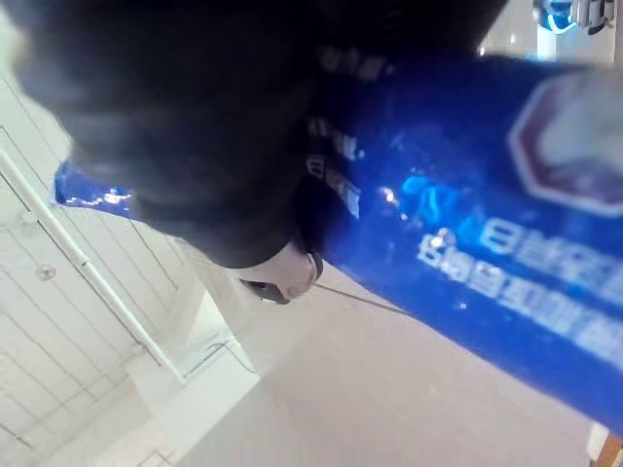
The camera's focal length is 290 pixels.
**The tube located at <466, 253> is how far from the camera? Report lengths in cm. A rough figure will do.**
That's 6 cm.

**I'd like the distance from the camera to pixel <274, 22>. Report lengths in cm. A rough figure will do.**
5 cm.

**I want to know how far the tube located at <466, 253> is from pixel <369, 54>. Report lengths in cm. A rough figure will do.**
Straight line: 5 cm.

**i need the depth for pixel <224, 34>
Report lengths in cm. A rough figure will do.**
4 cm from the camera.

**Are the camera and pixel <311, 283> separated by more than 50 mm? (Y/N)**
Y.

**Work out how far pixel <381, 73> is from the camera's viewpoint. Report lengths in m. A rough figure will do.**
Roughly 0.07 m from the viewpoint.

